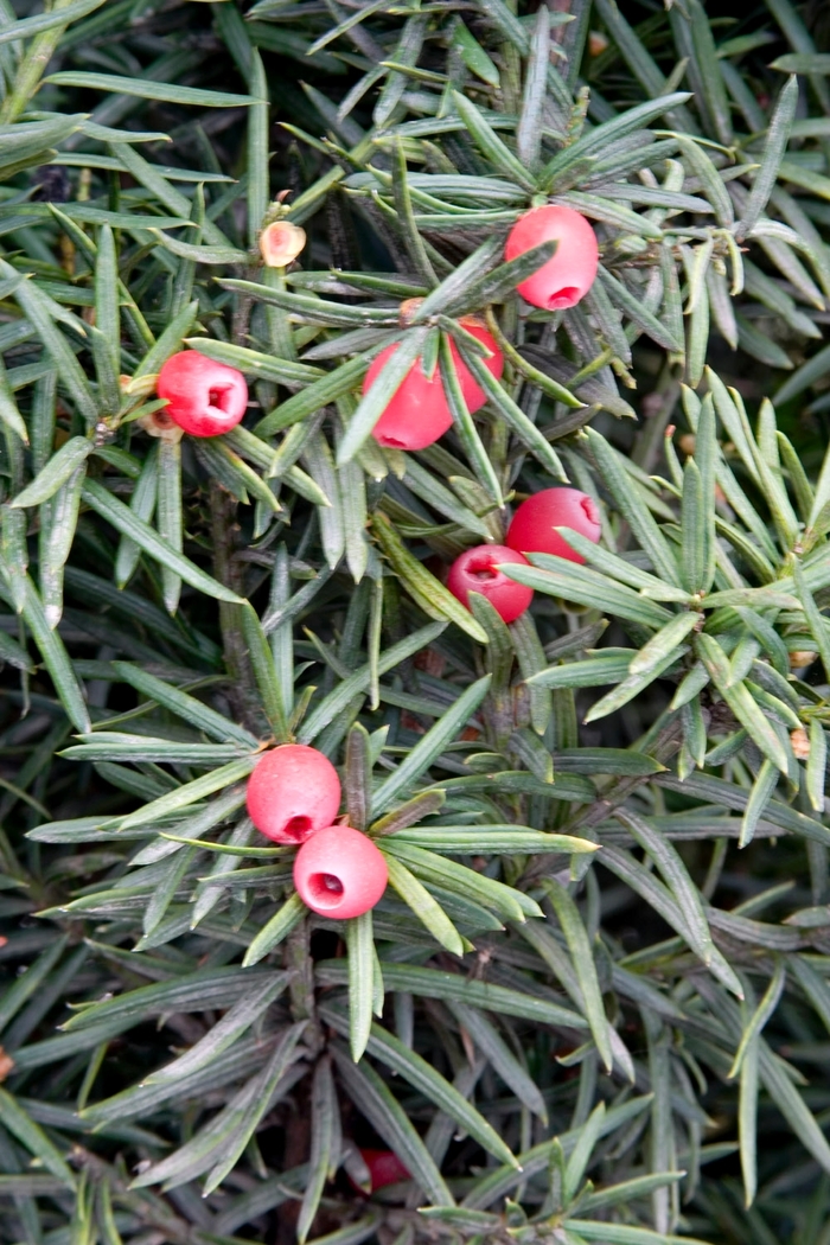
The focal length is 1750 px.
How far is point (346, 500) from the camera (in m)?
0.189
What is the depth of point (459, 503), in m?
0.196
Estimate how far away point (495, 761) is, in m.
0.207
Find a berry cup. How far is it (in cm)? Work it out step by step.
Pixel: (562, 263)
Opposite edges: (547, 204), (564, 306)
Span in pixels = √((564 − 547)² + (306 − 204)²) = 103 px
Real span ≈ 1.0 cm
Depth = focal length × real span ÷ span in pixels = 1750 × 1.0 ÷ 103 = 17.0 cm
